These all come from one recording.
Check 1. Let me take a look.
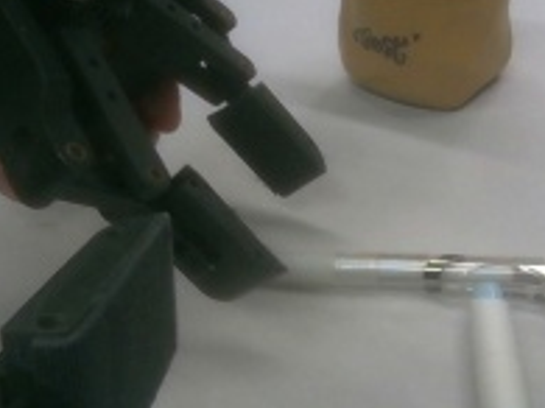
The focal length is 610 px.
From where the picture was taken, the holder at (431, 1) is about 25.4 centimeters away.
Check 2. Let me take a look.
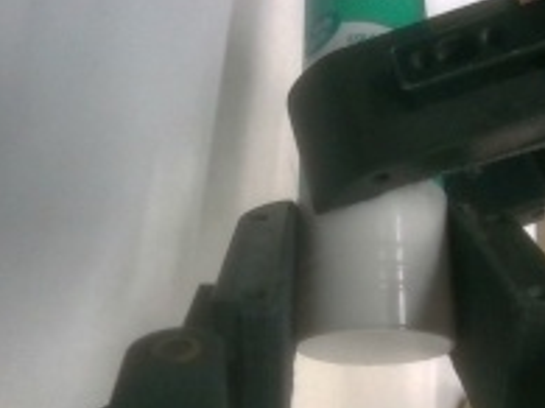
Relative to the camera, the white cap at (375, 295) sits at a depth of 7.6 centimeters.
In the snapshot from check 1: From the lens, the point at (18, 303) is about 23.7 centimeters away.
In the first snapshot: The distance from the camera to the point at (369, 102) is 30.7 centimeters.
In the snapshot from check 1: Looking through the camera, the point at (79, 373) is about 6.7 centimeters away.
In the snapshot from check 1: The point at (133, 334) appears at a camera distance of 8.0 centimeters.
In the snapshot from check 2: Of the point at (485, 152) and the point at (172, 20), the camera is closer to the point at (485, 152).
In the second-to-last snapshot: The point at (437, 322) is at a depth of 19.2 centimeters.
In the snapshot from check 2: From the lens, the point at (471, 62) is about 7.7 centimeters away.
